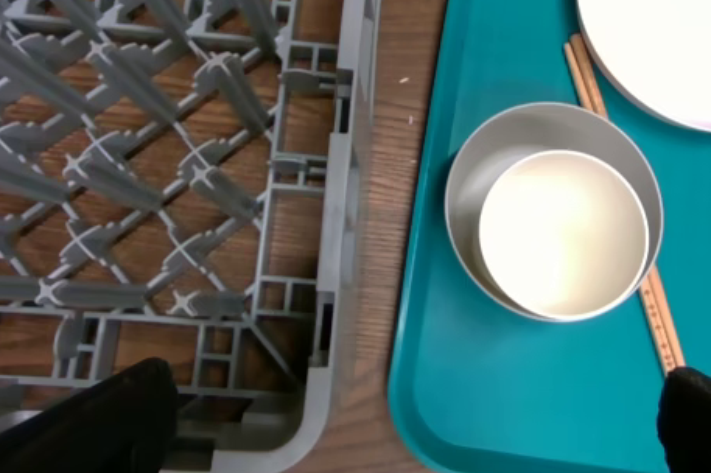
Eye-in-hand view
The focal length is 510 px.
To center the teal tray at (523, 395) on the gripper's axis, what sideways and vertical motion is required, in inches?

2.4 to the right; 6.2 down

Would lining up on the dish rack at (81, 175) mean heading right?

no

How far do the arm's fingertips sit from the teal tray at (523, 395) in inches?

8.8

